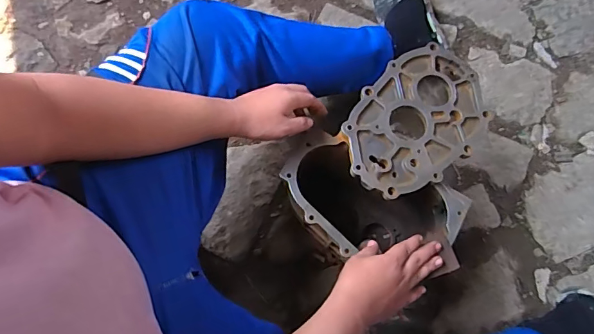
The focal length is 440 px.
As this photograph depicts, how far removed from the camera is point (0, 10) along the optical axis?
1045 mm

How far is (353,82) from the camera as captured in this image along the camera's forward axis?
0.789 meters

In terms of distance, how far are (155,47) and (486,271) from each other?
727mm

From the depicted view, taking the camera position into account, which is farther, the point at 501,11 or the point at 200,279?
the point at 501,11

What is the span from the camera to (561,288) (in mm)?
855

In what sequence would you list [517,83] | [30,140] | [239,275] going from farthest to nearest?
[517,83] > [239,275] > [30,140]

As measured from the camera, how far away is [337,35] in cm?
80.4

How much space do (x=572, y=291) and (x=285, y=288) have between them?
544 mm

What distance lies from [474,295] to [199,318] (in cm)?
56.9

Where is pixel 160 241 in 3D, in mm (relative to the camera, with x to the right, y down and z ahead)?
(-164, 89, 530)

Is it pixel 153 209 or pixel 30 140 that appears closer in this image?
pixel 30 140

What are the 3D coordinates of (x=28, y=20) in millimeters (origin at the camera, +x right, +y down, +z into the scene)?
(-631, -344, 1037)

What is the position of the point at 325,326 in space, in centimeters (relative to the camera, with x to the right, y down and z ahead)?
(3.3, 18.7, 51.5)

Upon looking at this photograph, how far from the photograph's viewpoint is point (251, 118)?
595 millimetres

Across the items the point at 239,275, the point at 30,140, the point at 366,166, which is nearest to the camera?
the point at 30,140

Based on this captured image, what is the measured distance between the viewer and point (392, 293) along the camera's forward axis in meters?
0.572

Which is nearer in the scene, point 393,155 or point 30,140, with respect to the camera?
point 30,140

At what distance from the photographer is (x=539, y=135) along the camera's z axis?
96.0 cm

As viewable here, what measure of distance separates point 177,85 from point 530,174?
749 mm

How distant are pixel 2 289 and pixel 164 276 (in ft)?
0.844

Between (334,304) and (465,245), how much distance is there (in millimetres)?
453

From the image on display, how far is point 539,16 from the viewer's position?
104.0 centimetres

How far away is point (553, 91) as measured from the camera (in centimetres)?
98.5
